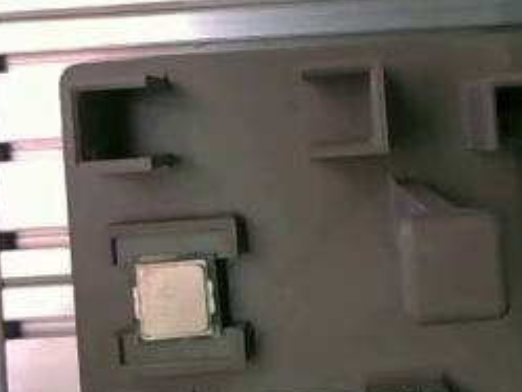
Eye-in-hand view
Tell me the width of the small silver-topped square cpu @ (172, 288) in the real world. about 3.4 cm
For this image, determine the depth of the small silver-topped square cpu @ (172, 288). about 35.3 cm
